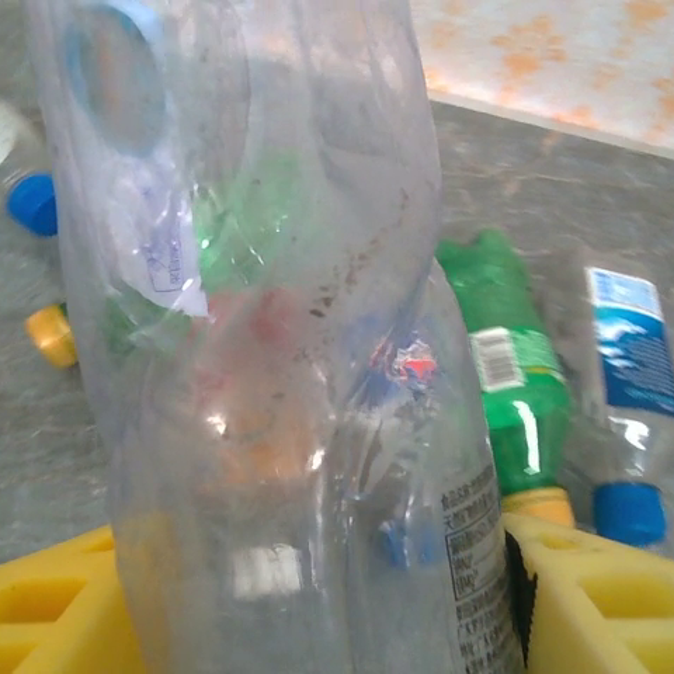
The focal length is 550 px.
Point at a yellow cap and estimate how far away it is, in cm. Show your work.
Position in the image: (49, 330)
Opposite edges: (40, 310), (68, 366)
Span in pixels = √((68 - 40)² + (366 - 310)²) = 63 px
True span ≈ 2.9 cm
Depth = focal length × true span / span in pixels = 550 × 2.9 / 63 = 25.3 cm
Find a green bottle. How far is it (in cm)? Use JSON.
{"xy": [527, 396], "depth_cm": 25.2}
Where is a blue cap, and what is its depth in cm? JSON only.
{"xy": [629, 516], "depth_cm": 25.0}
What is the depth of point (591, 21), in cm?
42.6
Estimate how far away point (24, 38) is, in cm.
40.1
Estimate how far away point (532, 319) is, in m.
0.276
